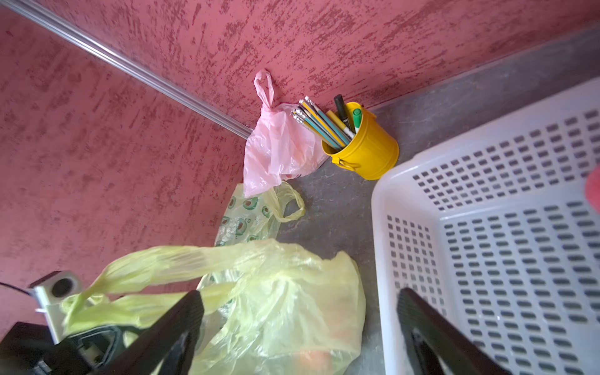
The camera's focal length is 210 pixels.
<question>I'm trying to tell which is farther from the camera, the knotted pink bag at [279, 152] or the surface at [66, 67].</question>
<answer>The surface at [66, 67] is farther.</answer>
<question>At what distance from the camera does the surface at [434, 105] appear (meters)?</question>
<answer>0.373 meters or so.</answer>
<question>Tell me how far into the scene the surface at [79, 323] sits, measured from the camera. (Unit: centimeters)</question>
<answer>Its depth is about 24.3 centimeters.</answer>
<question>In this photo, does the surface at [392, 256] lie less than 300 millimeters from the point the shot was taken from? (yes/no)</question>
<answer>yes</answer>
